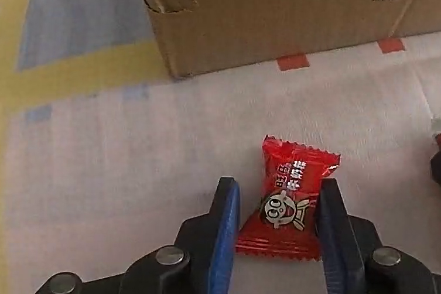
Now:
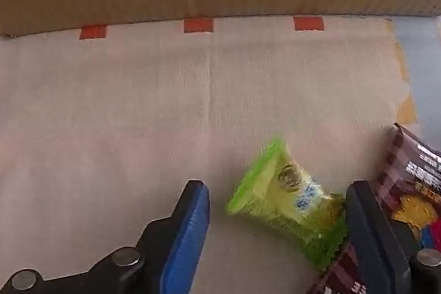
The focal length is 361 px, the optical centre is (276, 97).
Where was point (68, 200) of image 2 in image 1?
hidden
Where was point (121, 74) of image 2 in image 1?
[343, 99]
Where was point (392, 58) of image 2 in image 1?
out of view
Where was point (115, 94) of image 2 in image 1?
[347, 120]
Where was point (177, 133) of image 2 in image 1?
[418, 143]
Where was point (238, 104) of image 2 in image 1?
out of view
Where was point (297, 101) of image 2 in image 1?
out of view
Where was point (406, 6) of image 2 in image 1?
out of view
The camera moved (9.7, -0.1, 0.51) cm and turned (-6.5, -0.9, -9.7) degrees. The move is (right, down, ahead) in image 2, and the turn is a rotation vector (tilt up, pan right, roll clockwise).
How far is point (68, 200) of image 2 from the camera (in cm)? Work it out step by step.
Same point in image 1: hidden, so can't triangulate
Estimated depth ≈ 12.0 cm
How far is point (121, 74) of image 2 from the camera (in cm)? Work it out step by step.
Same point in image 1: (343, 99)
Lens distortion: too large to triangulate
Estimated depth ≈ 14.2 cm
